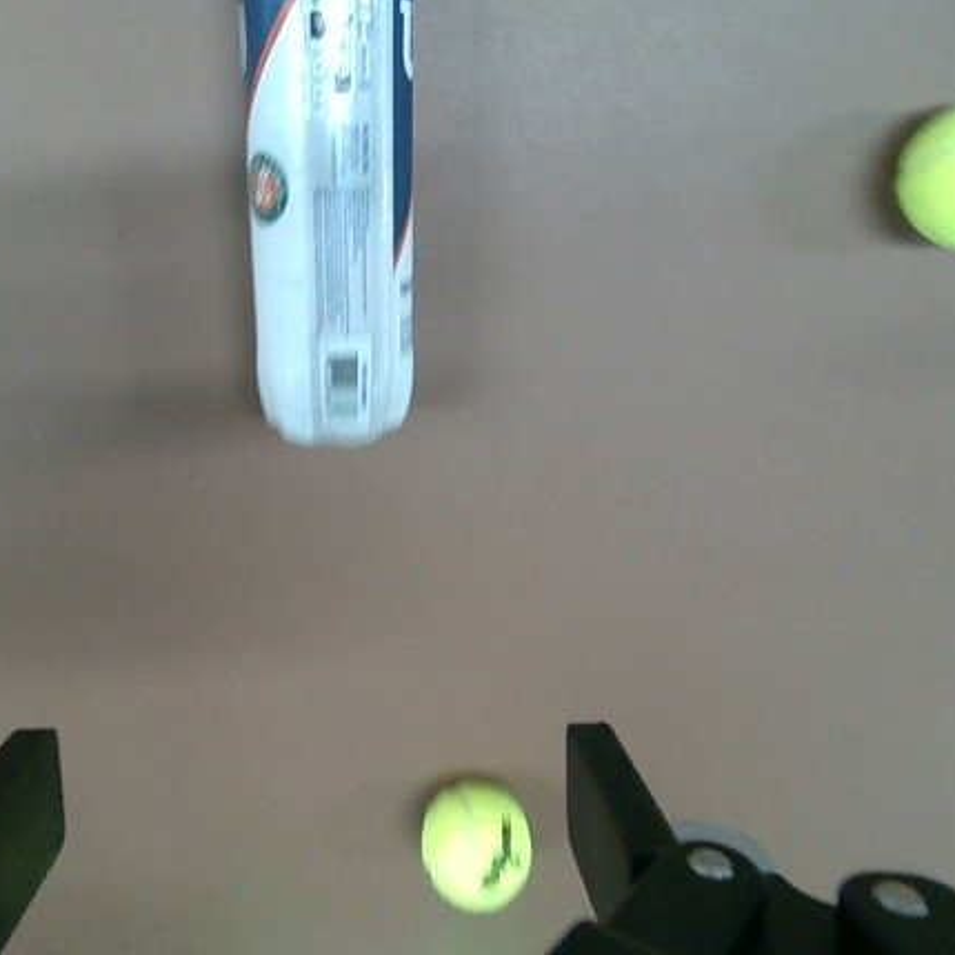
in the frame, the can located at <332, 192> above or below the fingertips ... above
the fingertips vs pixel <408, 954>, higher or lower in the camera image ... higher
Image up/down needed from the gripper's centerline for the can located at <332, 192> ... up
